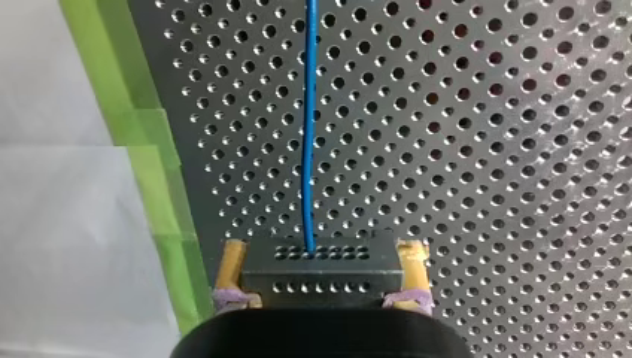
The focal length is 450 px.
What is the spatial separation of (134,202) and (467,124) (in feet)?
0.882

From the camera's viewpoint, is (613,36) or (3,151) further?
(3,151)

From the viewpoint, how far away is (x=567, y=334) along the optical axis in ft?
1.211

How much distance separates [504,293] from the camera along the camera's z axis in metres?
0.356

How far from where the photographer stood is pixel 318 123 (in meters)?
0.318

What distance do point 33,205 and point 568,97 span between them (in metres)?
0.430

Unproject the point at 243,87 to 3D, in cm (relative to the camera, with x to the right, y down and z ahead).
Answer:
(-5.2, -7.3, 31.6)

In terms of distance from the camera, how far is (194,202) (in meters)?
0.364

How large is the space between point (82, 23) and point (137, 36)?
4.1cm

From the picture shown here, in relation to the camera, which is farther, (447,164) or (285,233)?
(285,233)

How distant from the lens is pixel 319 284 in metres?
0.114

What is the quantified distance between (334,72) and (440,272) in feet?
0.586

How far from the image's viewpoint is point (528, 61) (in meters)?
0.281

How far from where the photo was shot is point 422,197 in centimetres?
33.2

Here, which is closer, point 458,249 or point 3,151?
point 458,249

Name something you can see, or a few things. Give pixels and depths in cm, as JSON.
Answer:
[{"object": "dark connector", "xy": [321, 287], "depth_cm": 11.5}]

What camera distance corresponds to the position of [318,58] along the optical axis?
11.78 inches

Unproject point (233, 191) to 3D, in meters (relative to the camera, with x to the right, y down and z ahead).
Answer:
(-0.067, 0.000, 0.354)
